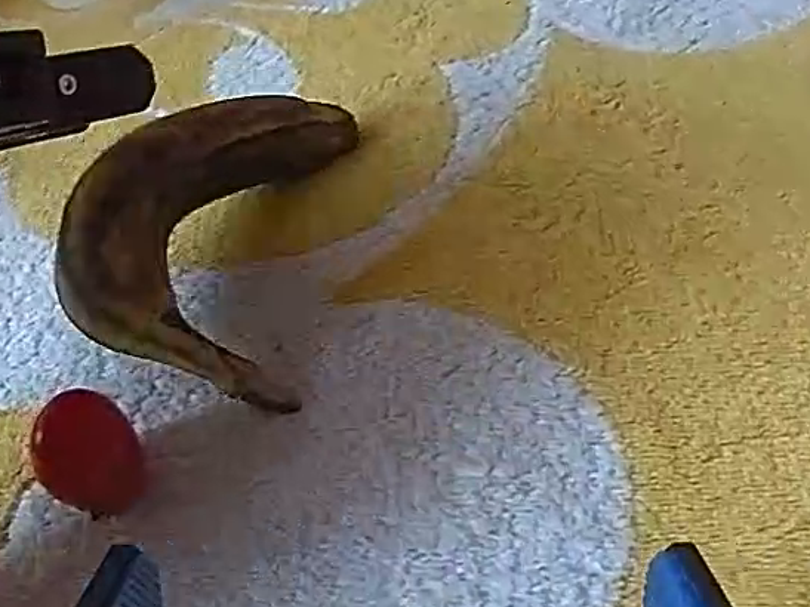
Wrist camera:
Operator: Tell me how wide the small red tomato is. Use cm.
Robot: around 3.1 cm
Operator: what is distance of the banana to the camera
Use cm.
Robot: around 24.1 cm
Operator: Judging from the image, how far is the banana at (169, 206) from the small red tomato at (88, 450) (cm)?
Robot: around 7.4 cm
